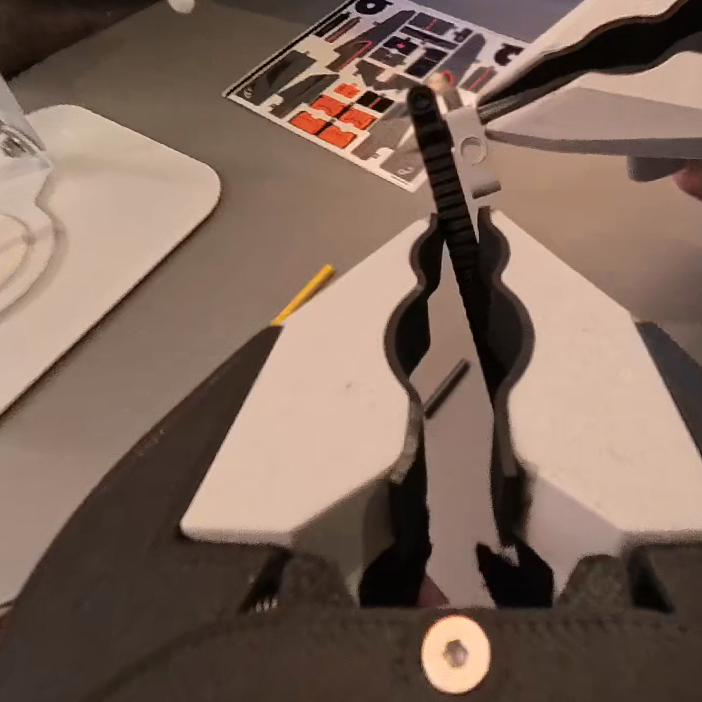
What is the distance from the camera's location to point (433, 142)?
5.23 inches

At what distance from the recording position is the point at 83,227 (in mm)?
329

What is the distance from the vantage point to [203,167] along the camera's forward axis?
33.2cm

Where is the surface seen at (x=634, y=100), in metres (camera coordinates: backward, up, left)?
(-0.112, 0.059, -0.067)

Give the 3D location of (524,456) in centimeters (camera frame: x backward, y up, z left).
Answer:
(-7.1, -1.3, -2.3)

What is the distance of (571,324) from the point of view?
0.291 feet

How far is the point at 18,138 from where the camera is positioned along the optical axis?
334 mm

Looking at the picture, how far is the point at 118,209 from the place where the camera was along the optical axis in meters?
0.330

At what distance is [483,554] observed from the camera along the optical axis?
0.210 metres

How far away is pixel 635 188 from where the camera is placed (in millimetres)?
263

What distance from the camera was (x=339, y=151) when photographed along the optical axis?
0.320 metres

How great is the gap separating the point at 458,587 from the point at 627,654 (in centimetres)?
16.9

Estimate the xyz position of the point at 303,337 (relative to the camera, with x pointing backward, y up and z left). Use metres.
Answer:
(-0.096, 0.003, 0.007)
